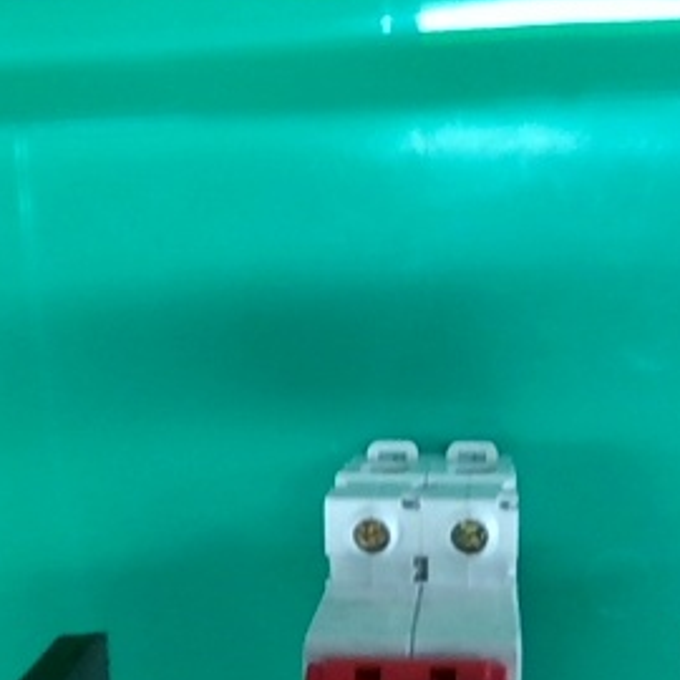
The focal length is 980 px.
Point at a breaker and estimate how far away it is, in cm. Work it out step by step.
Position in the image: (414, 643)
Edge pixels: (306, 666), (520, 666)
Size in pixels = 520 - 306 = 214 px
Actual size ≈ 3.5 cm
Distance from the camera = focal length · actual size / size in pixels = 980 · 3.5 / 214 = 16.0 cm
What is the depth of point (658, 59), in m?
0.196
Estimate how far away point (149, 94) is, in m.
0.201
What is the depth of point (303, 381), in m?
0.219
